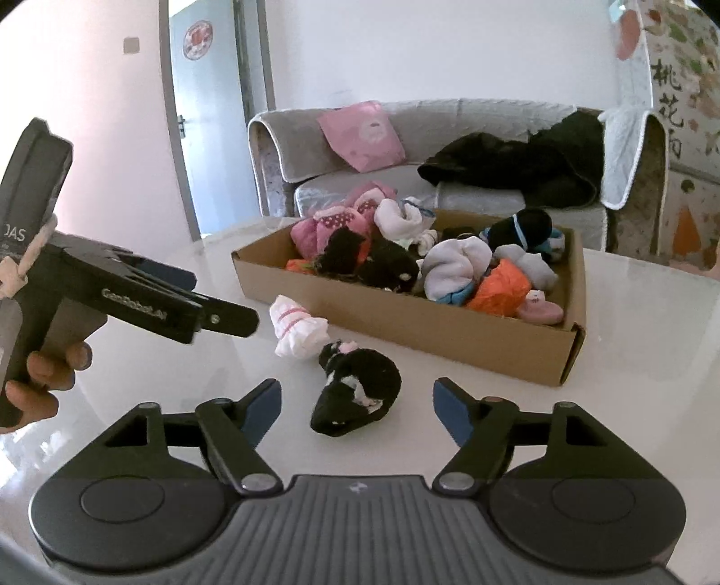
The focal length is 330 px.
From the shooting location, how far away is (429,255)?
0.917 ft

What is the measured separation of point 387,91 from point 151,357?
5.917 ft

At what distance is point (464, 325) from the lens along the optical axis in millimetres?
210

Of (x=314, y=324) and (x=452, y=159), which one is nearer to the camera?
(x=314, y=324)

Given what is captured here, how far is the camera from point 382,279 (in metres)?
0.274

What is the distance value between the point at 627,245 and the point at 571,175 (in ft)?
0.973

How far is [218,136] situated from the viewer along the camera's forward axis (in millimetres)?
1977

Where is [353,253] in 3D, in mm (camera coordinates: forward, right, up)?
(279, -4, 45)

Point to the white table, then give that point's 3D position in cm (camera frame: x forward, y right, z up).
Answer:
(630, 315), at (24.7, 26.7, -0.9)

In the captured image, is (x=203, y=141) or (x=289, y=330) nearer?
(x=289, y=330)

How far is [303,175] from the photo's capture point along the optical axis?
53.55 inches

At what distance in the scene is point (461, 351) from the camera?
22.2cm

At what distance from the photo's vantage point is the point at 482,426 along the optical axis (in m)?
0.078

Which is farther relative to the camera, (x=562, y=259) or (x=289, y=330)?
(x=562, y=259)

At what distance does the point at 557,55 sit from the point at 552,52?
0.026 metres

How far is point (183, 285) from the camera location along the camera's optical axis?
25.9 centimetres

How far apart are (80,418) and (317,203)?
3.955ft

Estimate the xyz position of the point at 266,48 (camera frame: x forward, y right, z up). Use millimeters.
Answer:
(1596, -578, 1637)
